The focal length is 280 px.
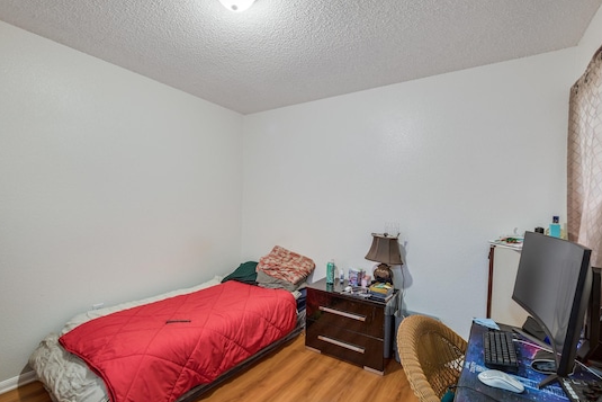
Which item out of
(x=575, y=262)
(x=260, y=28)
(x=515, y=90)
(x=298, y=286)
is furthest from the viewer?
(x=298, y=286)

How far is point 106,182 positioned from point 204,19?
1.59 meters

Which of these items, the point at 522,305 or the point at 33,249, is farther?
the point at 33,249

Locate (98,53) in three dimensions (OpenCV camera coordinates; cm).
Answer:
(-167, -120, 233)

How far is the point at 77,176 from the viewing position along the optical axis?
7.40 feet

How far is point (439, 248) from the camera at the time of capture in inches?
100

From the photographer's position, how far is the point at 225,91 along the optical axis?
306 centimetres

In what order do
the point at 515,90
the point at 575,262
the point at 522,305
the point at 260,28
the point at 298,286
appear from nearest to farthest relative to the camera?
the point at 575,262 < the point at 522,305 < the point at 260,28 < the point at 515,90 < the point at 298,286

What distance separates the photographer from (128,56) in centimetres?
237

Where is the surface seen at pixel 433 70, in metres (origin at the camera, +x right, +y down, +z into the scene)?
(1.14, -1.12, 2.54)

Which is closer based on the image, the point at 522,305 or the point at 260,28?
the point at 522,305

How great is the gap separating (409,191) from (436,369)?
166cm

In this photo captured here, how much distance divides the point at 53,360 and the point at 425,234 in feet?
9.83

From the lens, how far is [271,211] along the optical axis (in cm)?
357

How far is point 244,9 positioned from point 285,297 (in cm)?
228

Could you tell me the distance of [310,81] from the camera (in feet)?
9.11

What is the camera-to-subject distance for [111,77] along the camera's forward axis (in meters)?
2.49

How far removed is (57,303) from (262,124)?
276cm

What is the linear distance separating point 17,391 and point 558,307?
10.7 ft

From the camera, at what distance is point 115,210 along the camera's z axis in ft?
8.16

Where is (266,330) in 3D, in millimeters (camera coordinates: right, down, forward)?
(-307, 1125, 2375)

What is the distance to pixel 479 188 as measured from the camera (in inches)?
95.0

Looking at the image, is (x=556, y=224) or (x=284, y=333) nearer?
(x=556, y=224)
